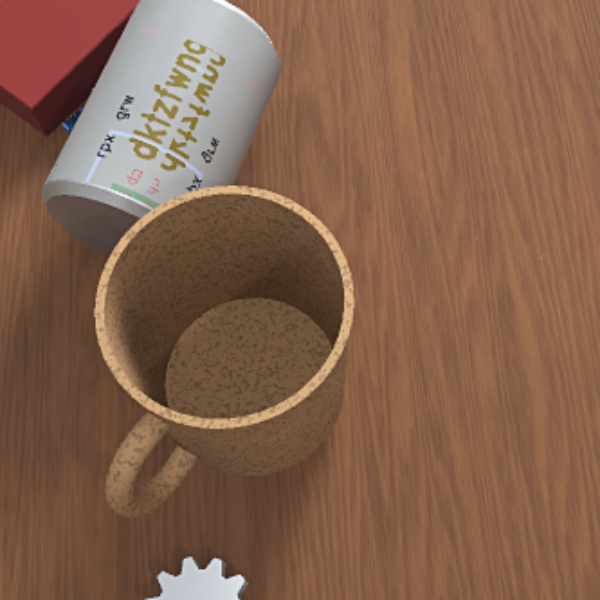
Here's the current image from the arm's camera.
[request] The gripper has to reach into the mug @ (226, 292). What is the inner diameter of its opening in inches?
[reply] 3.3 inches
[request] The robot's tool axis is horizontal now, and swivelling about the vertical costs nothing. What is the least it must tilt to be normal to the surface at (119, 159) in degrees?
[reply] 87°
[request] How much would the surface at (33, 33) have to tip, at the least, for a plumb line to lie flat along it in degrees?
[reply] 90°
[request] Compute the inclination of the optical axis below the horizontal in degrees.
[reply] 69°
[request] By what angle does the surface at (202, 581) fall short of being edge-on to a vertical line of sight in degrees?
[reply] 90°
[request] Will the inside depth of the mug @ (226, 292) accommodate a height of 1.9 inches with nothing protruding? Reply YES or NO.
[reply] YES
